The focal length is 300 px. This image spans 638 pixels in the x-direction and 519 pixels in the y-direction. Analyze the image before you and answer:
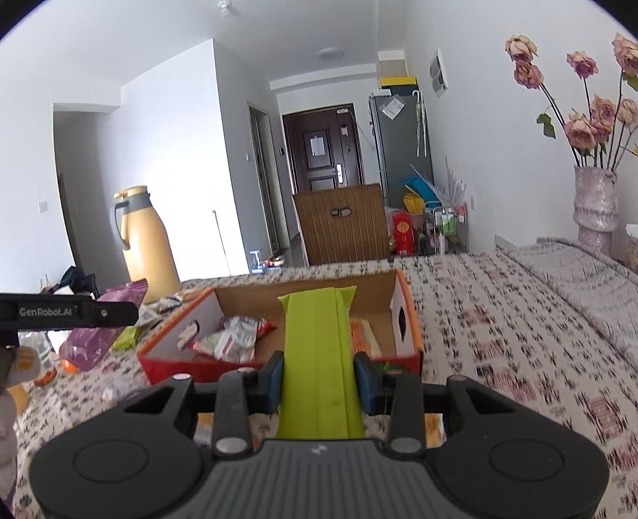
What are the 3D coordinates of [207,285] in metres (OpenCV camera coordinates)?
(-0.309, -0.008, 0.779)

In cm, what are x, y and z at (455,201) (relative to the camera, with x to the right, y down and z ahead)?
(108.0, -69.1, 213.2)

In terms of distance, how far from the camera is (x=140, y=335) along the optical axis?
526 mm

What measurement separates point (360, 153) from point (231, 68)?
2500 mm

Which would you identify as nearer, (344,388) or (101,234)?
(344,388)

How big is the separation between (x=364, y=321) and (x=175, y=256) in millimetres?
3145

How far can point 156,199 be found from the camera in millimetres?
2831

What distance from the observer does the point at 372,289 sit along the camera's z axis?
0.470 m

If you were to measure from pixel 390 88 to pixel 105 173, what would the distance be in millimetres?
3518

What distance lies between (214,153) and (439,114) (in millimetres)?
2132

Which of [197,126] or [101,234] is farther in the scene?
[101,234]

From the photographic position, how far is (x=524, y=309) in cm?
39.9

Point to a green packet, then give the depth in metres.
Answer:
[319,351], 0.131 metres

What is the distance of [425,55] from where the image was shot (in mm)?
1906

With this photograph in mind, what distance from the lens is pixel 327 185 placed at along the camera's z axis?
4.717m

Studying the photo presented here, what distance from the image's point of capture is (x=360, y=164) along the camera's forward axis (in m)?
4.516

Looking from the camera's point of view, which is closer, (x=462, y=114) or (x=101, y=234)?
(x=462, y=114)

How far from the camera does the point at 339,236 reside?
1.271 m
